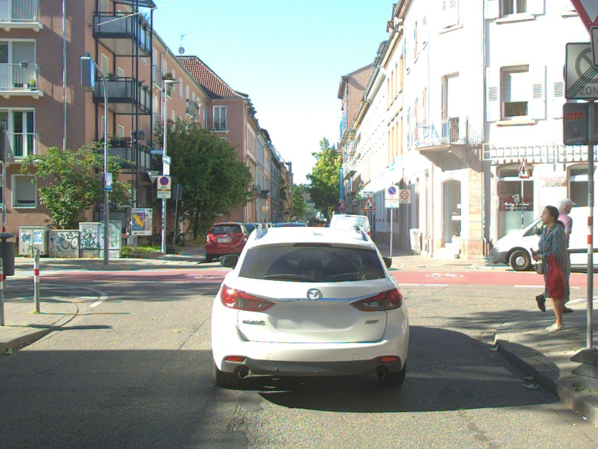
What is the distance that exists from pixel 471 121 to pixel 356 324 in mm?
22994

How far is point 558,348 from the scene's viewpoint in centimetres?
792

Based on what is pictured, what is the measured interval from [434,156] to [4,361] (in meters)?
22.7

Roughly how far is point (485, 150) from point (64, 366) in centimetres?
2200

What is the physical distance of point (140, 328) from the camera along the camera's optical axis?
10143 millimetres

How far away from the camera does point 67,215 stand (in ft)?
97.1

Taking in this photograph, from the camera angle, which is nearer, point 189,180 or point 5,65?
point 5,65

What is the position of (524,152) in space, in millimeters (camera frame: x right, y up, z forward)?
(8562, 2613, 26662)

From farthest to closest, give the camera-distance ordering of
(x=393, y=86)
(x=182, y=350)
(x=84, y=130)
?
1. (x=393, y=86)
2. (x=84, y=130)
3. (x=182, y=350)

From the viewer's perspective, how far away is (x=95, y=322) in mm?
10834

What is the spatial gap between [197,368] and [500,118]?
72.0 feet

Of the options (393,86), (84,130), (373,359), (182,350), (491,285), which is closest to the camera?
(373,359)

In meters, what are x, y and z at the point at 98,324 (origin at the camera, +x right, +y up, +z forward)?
(-2.91, -1.38, 10.62)

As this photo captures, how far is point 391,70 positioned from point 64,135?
21.7 metres

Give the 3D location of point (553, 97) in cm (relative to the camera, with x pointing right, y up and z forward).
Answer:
(949, 452, 2614)

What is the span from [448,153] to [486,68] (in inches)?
138

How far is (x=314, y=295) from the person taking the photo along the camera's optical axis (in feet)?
18.8

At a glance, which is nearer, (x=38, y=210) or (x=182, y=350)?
(x=182, y=350)

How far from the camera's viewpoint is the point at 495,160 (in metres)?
27.1

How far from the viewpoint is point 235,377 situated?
5796 millimetres

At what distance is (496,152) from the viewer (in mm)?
27094

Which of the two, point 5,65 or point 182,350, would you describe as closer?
point 182,350

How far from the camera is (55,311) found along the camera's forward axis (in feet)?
38.4
